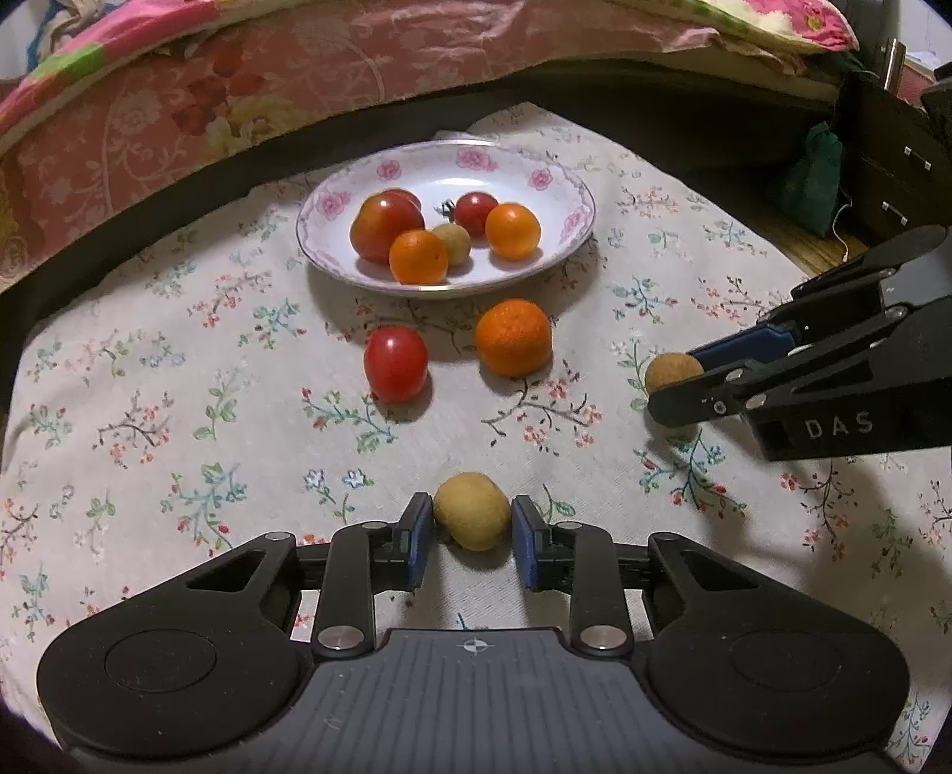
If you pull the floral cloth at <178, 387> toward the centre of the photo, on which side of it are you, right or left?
right

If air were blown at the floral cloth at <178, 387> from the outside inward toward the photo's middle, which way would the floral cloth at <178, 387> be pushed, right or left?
right

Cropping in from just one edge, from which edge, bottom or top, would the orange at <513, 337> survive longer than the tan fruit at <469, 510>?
bottom

